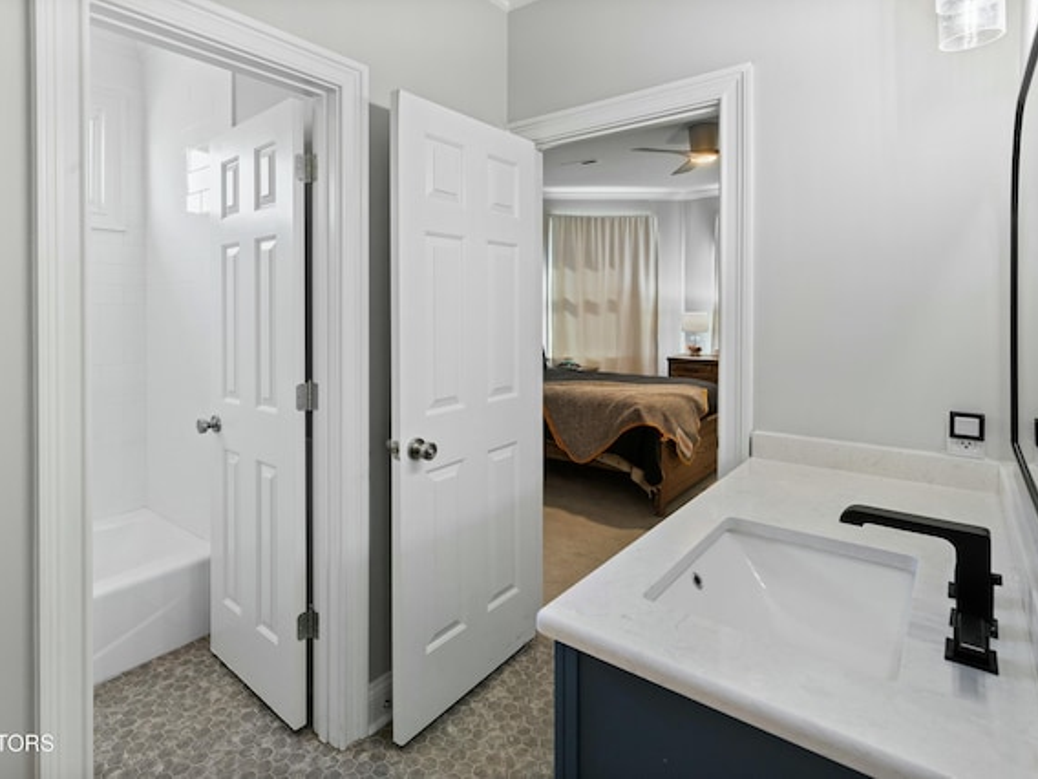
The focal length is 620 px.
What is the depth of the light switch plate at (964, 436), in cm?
154.2
